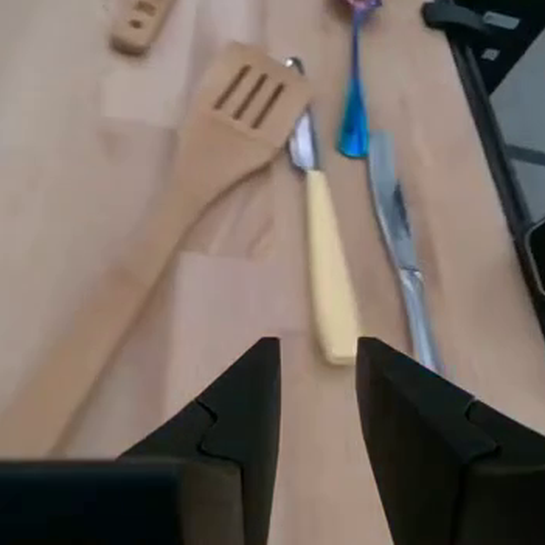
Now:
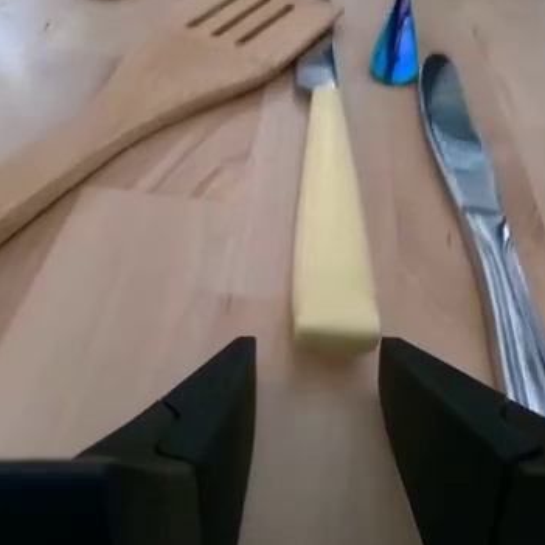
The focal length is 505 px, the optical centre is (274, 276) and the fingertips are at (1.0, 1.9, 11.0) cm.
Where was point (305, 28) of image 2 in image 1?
[293, 110]
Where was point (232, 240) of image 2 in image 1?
[276, 290]
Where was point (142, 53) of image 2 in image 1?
[190, 136]
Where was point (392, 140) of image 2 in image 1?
[354, 208]
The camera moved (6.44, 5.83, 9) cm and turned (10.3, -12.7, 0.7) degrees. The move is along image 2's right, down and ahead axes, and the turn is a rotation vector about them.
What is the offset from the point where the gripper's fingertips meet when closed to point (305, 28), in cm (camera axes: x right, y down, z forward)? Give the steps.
Same point in image 1: (293, 110)
Lens distortion: small
Corrected for the turn = (293, 110) rotated by (-10.3, 12.7, -0.7) degrees = (403, 202)
Parallax in y = 202 - 28 = 174 px
Pixels from centre = 202 - 276 = -74 px
Depth = (focal length * move down - pixels from centre * move ahead) / parallax = (505 * 5.83 - (-74) * 9) / 174 = (2944.15 - (-666)) / 174 = 3610.15 / 174 = 20.7 cm
Right of the camera = (x - centre x) * depth / focal length = (305 - 274) * 20.7 / 505 = 1.3 cm
Down from the camera = (y - centre y) * depth / focal length = (28 - 276) * 20.7 / 505 = -10.2 cm
Offset = (right, down, depth) - fingertips = (1.3, -10.2, 20.7) - (1.0, 1.9, 11.0) = (0.3, -12.1, 9.7) cm
Between the fingers? no
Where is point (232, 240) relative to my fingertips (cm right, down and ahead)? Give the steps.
Same point in image 1: (276, 290)
Lens distortion: small
Corrected for the turn = (276, 290) rotated by (-10.3, 12.7, -0.7) degrees = (392, 384)
Parallax in x = 392 - 232 = 160 px
Pixels from centre = 392 - 274 = 118 px
Depth = (focal length * move right - pixels from centre * move ahead) / parallax = (505 * 6.44 - 118 * 9) / 160 = (3252.2 - 1062) / 160 = 2190.2 / 160 = 13.7 cm
Right of the camera = (x - centre x) * depth / focal length = (232 - 274) * 13.7 / 505 = -1.1 cm
Down from the camera = (y - centre y) * depth / focal length = (240 - 276) * 13.7 / 505 = -1.0 cm
Offset = (right, down, depth) - fingertips = (-1.1, -1.0, 13.7) - (1.0, 1.9, 11.0) = (-2.1, -2.9, 2.7) cm
Between the fingers? no
